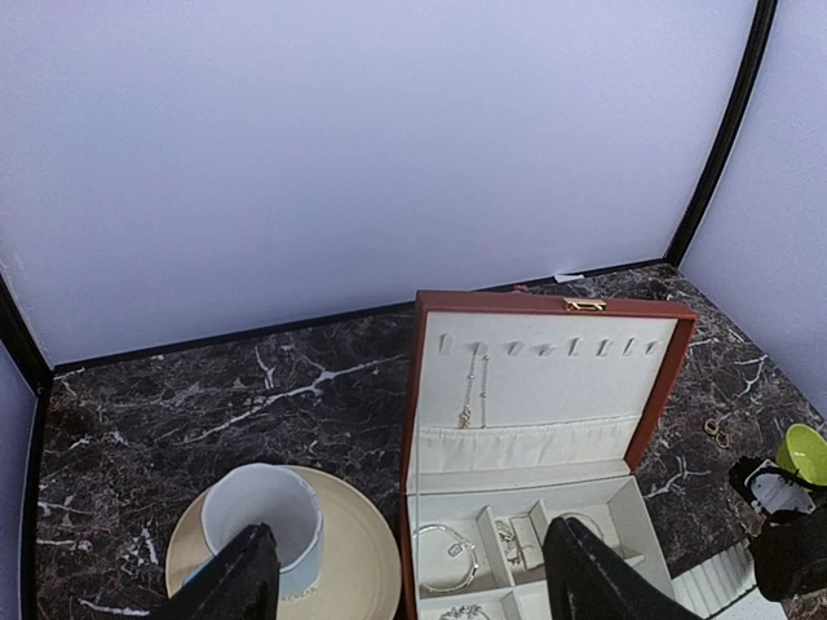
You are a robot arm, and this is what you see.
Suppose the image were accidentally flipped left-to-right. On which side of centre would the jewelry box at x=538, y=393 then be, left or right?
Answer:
Left.
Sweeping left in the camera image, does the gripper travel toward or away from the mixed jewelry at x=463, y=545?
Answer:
Away from.
